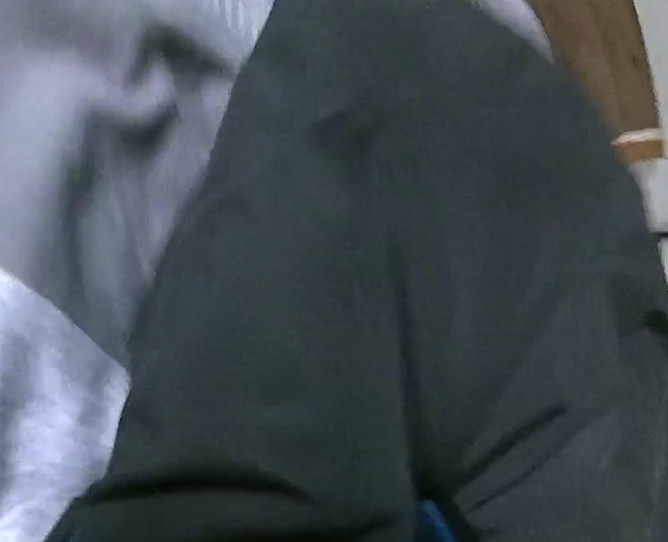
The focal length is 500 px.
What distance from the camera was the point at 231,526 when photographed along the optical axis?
8.5cm

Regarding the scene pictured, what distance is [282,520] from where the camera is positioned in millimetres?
89

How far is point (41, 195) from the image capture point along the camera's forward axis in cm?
10.6

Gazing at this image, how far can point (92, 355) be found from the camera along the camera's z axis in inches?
4.34

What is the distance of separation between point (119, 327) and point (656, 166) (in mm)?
2020

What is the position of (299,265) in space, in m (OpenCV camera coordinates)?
(-0.008, -0.001, 0.116)

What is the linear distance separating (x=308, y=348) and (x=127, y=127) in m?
0.087

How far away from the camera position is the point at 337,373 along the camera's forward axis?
10.7 cm

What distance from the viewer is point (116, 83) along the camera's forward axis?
0.438 ft

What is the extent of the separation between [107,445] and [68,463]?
1.2 centimetres

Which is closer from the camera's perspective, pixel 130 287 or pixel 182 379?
pixel 182 379

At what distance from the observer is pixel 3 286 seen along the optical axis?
3.65 inches

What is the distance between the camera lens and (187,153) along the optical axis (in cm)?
16.3

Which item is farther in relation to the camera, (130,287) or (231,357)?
(130,287)

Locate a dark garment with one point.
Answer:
(399, 277)

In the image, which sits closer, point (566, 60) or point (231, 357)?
point (231, 357)

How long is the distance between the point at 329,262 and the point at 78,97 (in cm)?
8.3

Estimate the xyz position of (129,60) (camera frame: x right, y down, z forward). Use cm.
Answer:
(-6.1, -7.0, 13.9)
